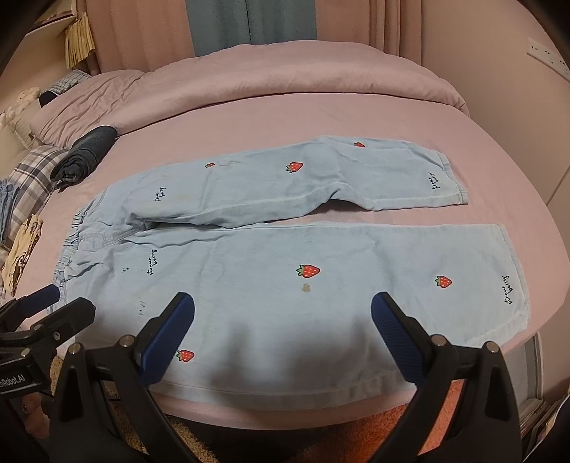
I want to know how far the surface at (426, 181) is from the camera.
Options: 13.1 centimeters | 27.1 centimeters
27.1 centimeters
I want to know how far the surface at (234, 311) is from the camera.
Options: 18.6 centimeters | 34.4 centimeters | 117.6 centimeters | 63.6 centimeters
18.6 centimeters
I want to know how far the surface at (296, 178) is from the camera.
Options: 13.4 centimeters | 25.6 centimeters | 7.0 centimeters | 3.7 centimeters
25.6 centimeters
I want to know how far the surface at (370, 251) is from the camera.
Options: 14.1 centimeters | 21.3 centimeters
21.3 centimeters
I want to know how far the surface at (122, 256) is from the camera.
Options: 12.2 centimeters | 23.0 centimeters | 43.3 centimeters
23.0 centimeters
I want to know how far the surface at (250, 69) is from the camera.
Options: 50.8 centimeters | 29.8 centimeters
50.8 centimeters
